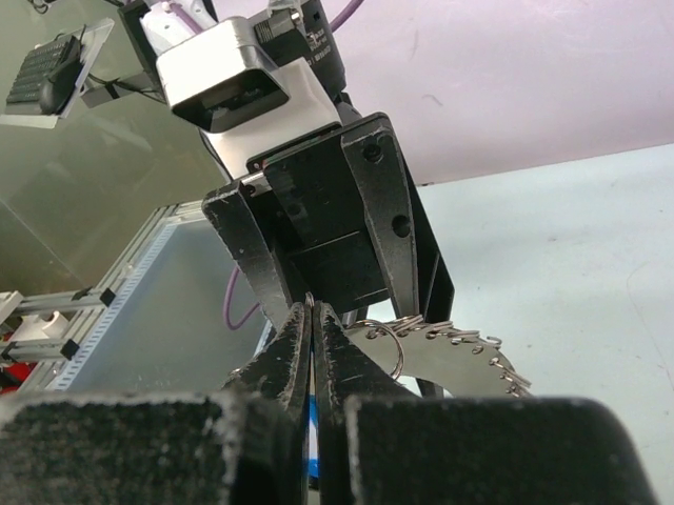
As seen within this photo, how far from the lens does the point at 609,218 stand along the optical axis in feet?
1.961

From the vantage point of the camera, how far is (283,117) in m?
0.201

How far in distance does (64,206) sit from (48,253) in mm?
251

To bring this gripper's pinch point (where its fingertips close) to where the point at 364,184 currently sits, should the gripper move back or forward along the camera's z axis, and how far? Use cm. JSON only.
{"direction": "forward", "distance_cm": 4.0}

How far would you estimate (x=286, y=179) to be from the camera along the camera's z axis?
0.662 ft

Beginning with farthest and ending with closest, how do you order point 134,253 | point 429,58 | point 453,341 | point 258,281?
point 134,253 → point 429,58 → point 258,281 → point 453,341

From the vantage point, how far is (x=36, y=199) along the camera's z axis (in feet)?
4.972

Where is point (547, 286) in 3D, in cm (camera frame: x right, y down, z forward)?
(25.0, 4.1, 55.1)

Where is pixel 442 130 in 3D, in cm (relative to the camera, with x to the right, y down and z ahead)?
(18.0, -20.9, 78.6)

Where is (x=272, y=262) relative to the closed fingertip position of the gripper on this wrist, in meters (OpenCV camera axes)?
(-0.022, -0.013, 0.055)

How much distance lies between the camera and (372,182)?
0.189m

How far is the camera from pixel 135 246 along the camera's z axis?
3.253ft

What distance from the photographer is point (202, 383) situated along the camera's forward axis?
62.3 centimetres

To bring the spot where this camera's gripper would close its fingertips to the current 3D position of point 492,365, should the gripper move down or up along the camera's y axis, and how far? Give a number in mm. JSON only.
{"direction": "down", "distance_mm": 27}

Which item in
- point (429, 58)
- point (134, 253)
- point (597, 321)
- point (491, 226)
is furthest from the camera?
point (134, 253)

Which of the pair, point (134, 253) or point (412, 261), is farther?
point (134, 253)

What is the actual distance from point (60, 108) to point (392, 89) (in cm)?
54.0

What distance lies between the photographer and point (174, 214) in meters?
1.045

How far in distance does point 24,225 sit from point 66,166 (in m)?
0.363

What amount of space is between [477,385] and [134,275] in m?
0.863

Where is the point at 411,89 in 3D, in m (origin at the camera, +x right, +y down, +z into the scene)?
(0.121, -0.267, 0.748)

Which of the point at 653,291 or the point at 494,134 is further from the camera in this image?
the point at 494,134

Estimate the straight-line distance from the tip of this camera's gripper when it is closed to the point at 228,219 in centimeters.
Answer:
7.4

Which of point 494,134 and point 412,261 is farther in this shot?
point 494,134

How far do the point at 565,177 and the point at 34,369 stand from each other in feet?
3.124

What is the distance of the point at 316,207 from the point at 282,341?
0.384 ft

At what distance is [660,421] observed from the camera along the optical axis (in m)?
0.407
